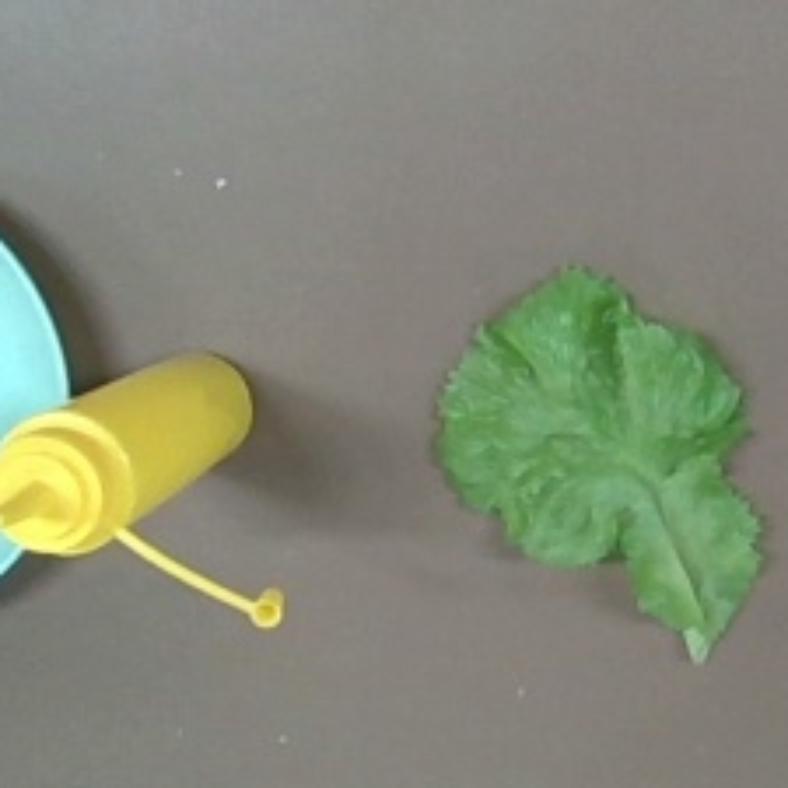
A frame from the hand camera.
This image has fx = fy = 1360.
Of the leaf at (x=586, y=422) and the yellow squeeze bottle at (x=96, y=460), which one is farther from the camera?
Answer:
leaf
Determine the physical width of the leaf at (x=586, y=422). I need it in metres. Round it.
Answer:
0.14
